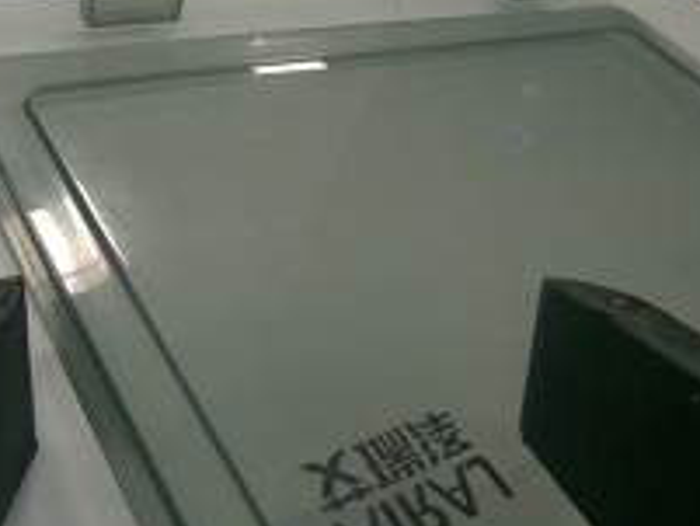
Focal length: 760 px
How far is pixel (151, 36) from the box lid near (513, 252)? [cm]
About 8.3 centimetres, straight-line.
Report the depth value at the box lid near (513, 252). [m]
Maybe 0.153 metres.
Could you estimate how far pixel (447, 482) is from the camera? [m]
Looks like 0.104 metres.
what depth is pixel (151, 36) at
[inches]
Close to 5.9 inches.
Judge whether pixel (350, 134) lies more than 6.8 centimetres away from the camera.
yes
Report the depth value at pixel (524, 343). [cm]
About 13.3 centimetres.
